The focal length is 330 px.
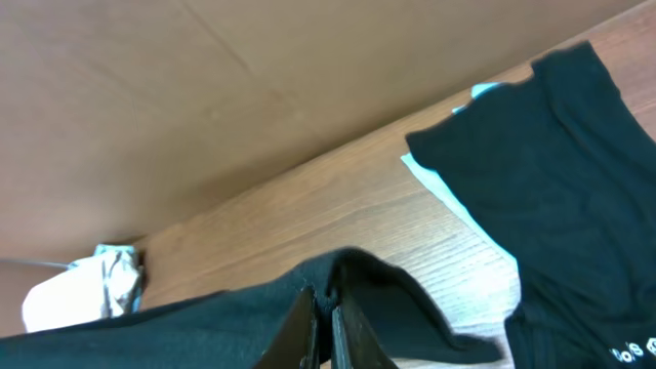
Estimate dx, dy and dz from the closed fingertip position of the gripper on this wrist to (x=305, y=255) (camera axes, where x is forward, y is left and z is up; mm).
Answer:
(544, 37, -105)

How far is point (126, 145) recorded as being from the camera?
566 mm

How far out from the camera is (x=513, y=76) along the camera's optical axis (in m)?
0.596

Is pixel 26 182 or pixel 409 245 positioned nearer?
pixel 409 245

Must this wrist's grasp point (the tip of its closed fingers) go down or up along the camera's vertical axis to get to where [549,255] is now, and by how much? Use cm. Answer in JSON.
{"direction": "down", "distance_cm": 6.2}

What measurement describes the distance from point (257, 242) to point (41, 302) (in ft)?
1.792

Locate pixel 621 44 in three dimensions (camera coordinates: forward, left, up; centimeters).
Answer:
(52.8, -47.5, 22.2)

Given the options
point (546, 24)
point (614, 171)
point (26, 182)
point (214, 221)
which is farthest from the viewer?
point (214, 221)

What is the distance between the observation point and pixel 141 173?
25.41 inches

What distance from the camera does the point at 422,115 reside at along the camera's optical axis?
2.124ft

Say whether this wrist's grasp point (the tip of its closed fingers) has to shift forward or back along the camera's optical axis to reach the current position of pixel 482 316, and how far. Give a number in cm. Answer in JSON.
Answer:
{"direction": "forward", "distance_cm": 36.9}

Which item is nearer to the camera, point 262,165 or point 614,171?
point 614,171

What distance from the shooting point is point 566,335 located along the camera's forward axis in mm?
399

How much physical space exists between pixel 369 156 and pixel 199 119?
1.059 ft

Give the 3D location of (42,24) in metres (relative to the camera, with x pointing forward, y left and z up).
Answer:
(0.374, 0.321, 0.180)

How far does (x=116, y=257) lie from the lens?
78.3 centimetres

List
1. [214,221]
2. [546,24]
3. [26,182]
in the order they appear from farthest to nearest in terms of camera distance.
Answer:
[214,221] > [26,182] > [546,24]

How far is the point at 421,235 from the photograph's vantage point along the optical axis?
0.551 metres

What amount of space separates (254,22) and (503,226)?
448 millimetres

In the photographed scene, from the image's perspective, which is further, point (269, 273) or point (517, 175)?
point (269, 273)

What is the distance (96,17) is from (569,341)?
67.7 cm

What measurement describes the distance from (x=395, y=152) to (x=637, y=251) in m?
0.372

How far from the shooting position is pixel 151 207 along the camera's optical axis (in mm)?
757

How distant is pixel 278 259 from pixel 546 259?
0.451 m

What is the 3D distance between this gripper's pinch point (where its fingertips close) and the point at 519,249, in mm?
456

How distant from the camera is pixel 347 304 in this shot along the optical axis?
7.8cm

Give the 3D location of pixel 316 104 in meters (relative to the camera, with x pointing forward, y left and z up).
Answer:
(0.589, 0.016, 0.140)
